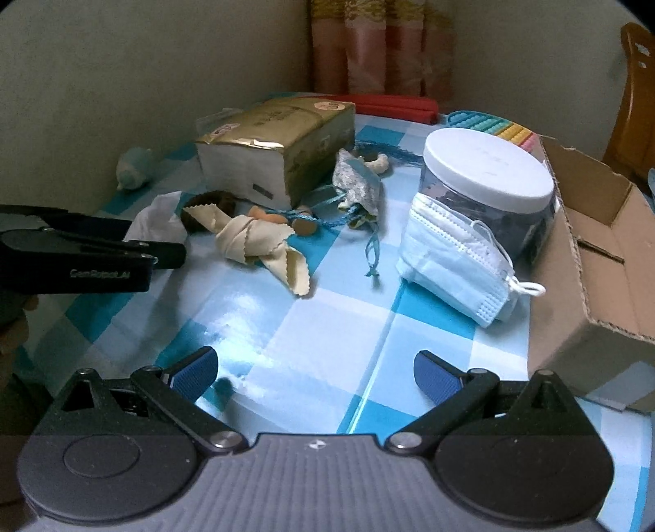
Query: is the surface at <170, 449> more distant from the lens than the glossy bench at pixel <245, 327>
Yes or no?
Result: No
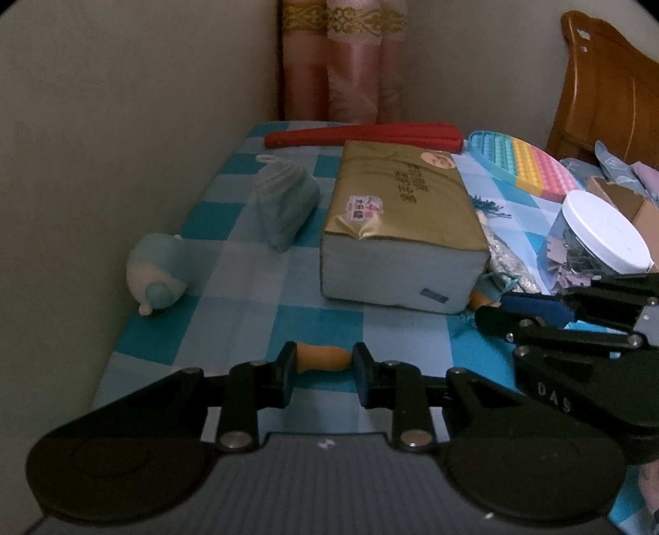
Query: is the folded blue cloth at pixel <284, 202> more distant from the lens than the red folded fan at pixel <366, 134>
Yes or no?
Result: No
